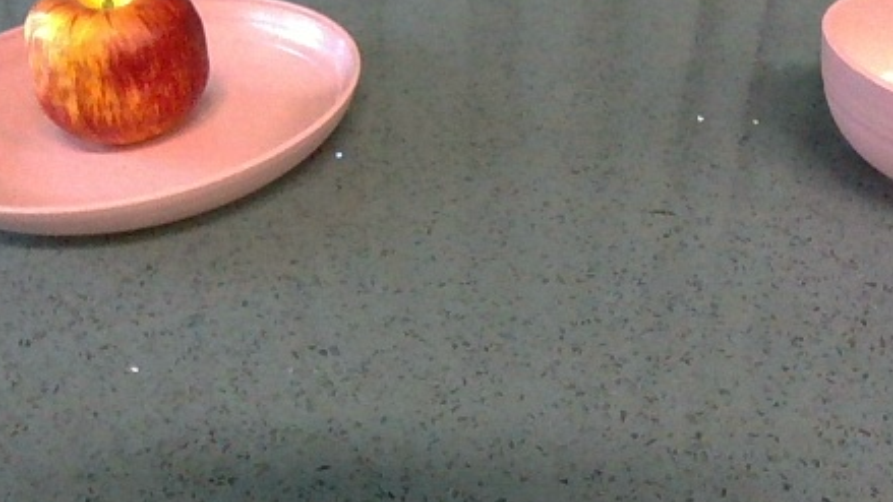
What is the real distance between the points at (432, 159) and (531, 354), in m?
0.122
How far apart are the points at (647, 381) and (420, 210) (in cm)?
11.8
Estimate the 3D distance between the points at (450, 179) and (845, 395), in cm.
17.0
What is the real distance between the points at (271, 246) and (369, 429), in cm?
9.5
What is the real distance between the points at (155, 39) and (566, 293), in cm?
19.1
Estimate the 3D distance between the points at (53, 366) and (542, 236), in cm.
17.2
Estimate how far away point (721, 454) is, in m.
0.224
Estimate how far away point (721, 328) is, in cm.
26.4
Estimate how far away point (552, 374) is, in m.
0.249
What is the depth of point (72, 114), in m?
0.319
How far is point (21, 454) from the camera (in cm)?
22.5
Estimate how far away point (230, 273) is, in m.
0.288
